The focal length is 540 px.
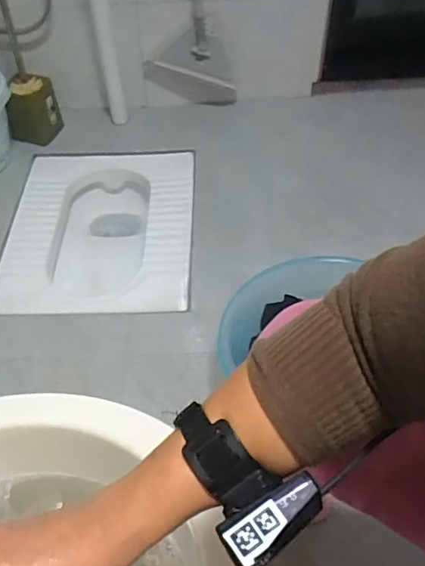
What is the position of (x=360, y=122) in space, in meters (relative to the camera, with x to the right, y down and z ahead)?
(0.425, -0.459, 1.615)

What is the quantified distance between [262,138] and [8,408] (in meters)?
1.136

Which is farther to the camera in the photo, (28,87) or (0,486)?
(28,87)

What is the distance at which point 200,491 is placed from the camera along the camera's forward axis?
12.97 inches

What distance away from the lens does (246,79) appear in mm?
1544

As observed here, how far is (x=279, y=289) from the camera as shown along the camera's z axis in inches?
39.31

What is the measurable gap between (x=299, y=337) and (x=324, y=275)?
676 millimetres

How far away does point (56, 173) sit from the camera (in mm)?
1483

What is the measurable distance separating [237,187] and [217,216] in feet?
0.553

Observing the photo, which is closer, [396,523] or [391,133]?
[396,523]

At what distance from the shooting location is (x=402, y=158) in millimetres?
1565

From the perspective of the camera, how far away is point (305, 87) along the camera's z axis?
1594 mm

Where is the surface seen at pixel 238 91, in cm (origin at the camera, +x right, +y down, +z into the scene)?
(7.2, -53.5, 158.0)

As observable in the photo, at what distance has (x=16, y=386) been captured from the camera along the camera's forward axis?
0.965m

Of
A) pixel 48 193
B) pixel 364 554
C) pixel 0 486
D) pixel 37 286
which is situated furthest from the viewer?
pixel 48 193

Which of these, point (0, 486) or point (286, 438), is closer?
point (286, 438)

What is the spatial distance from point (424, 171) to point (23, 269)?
1.083m

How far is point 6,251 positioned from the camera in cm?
123.9

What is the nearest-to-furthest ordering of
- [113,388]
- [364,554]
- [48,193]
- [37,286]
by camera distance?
[364,554]
[113,388]
[37,286]
[48,193]

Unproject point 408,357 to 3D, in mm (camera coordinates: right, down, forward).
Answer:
(107, 41, 293)

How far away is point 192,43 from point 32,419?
122.0 centimetres

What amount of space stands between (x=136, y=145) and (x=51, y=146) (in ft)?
0.820

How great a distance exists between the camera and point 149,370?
996 millimetres
